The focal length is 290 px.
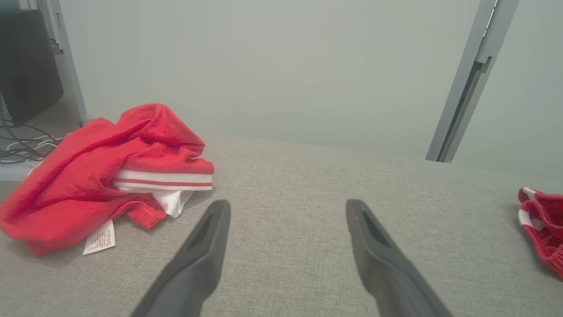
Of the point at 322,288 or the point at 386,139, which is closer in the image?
the point at 322,288

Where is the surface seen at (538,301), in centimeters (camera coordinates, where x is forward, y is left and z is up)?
(21.4, -20.4, -11.3)

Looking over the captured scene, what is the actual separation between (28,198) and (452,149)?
2.616 feet

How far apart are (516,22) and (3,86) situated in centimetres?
181.1

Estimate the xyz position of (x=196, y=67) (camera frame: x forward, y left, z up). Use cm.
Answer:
(73.0, 20.7, 22.1)

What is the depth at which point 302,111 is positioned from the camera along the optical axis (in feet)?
2.411

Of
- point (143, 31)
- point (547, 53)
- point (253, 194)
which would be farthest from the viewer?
point (143, 31)

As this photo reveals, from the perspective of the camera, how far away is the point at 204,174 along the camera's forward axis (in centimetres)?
30.2

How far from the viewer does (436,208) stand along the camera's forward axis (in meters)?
0.317

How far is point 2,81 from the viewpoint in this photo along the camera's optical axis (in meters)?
1.252

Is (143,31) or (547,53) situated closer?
(547,53)

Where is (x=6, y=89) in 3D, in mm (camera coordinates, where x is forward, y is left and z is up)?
(1270, 1194, 301)

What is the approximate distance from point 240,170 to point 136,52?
554mm

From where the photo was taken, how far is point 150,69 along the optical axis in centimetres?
75.2

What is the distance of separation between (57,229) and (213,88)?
0.567m

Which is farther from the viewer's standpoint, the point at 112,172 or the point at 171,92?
the point at 171,92

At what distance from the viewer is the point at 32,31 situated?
1.410 m

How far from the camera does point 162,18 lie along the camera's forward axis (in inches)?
27.11

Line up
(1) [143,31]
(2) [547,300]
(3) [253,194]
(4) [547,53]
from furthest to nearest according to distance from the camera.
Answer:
1. (1) [143,31]
2. (4) [547,53]
3. (3) [253,194]
4. (2) [547,300]

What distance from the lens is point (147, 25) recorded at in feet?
2.306

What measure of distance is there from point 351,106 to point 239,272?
0.561 metres

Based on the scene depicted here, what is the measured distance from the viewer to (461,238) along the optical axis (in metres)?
0.272

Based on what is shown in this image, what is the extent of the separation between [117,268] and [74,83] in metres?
0.773
